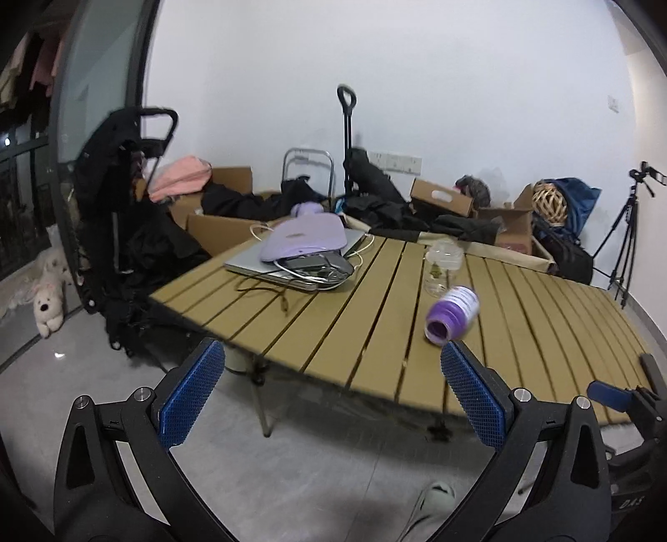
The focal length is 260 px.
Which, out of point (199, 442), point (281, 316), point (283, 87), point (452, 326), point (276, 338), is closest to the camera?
point (452, 326)

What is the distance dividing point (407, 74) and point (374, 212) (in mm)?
756

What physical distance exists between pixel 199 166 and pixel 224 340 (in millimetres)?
1324

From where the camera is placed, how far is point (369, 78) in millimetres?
998

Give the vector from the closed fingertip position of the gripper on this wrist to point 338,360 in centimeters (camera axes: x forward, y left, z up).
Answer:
(18.5, -1.0, -8.5)

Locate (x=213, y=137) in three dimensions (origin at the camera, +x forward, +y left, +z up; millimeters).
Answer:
(1411, 775, 847)

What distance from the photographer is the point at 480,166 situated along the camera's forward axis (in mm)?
978

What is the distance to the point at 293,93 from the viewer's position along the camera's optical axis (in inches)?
45.12

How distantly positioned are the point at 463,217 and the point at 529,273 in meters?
0.293

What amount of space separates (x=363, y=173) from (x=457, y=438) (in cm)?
103.3

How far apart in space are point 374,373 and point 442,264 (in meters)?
0.236

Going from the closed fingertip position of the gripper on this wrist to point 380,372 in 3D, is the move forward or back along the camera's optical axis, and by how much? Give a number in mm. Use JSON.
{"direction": "forward", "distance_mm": 166}

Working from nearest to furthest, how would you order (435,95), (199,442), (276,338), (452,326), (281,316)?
(452,326)
(276,338)
(281,316)
(199,442)
(435,95)

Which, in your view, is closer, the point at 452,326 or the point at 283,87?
the point at 452,326

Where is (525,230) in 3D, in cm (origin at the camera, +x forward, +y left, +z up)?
(70.0, -67.5, 12.3)

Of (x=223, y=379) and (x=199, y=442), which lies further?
(x=223, y=379)

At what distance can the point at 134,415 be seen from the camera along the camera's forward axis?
0.169ft

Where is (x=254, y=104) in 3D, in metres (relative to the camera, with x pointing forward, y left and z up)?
(1.240, 0.450, 0.941)

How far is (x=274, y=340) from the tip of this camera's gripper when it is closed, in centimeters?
23.8

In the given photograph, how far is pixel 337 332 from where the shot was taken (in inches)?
14.27

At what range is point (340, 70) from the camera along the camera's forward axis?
40.13 inches

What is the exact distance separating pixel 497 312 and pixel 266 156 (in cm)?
136.8

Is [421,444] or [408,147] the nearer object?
[421,444]

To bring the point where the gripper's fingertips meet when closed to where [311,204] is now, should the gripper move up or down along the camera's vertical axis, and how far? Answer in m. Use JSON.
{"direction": "up", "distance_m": 0.211}

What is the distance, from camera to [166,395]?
6.4 cm

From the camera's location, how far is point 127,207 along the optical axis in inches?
29.30

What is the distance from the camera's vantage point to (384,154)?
3.756ft
